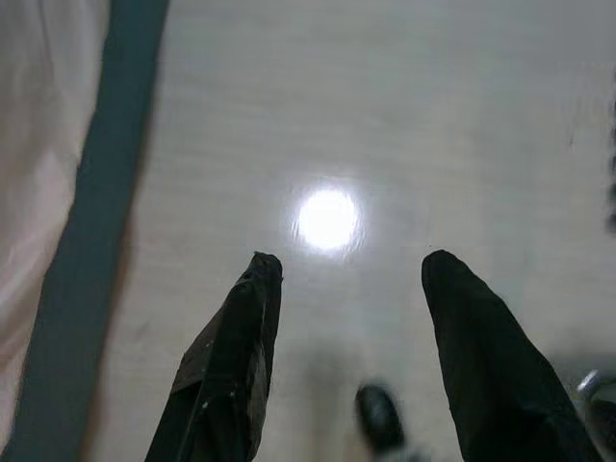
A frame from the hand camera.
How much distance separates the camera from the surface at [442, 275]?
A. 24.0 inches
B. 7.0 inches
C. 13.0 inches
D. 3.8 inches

D

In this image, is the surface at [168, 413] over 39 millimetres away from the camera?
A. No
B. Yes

B

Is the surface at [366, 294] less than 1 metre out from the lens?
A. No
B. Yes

B

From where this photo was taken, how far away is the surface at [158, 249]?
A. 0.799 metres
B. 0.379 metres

A

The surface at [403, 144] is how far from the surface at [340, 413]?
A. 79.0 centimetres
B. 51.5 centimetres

B

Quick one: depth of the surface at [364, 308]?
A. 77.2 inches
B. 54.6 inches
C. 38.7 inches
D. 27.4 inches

D

